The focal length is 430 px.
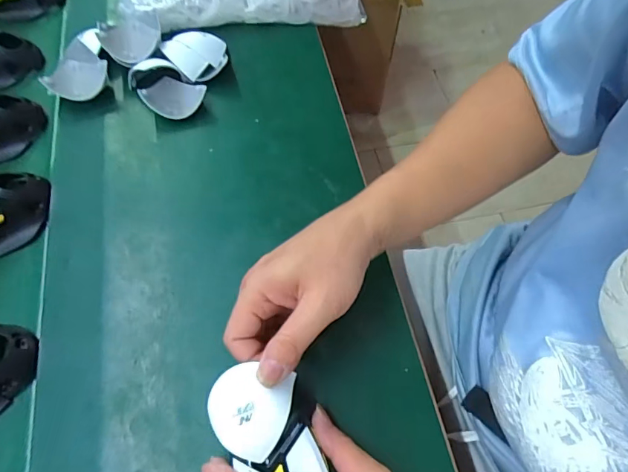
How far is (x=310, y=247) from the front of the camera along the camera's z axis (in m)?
0.299

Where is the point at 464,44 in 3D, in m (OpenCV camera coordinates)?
(0.516, -0.655, 1.465)

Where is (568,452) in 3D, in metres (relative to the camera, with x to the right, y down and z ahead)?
(0.174, 0.148, 0.293)

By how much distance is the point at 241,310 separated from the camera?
29.3 centimetres

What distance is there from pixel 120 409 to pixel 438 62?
4.735 ft

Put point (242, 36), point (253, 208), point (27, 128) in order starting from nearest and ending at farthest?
point (253, 208)
point (27, 128)
point (242, 36)

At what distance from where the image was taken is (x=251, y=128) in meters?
0.455

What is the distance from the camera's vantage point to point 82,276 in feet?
1.229

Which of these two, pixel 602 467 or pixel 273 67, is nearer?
pixel 602 467

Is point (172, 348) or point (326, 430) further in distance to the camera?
point (172, 348)

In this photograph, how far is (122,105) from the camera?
48.3cm

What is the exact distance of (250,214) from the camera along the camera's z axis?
15.98 inches

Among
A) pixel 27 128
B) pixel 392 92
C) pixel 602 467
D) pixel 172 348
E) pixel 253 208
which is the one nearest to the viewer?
pixel 602 467

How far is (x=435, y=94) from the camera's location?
54.61 inches

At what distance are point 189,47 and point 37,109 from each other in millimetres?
177

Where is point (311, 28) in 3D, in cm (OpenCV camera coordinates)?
(-0.4, -25.7, 53.2)

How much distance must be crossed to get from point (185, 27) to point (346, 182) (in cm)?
28.9

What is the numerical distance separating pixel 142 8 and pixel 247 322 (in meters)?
0.408

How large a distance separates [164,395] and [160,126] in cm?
27.0

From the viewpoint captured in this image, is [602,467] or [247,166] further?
[247,166]

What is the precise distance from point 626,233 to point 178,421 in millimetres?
320

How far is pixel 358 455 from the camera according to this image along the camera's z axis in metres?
0.291

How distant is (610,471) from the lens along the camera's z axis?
275mm
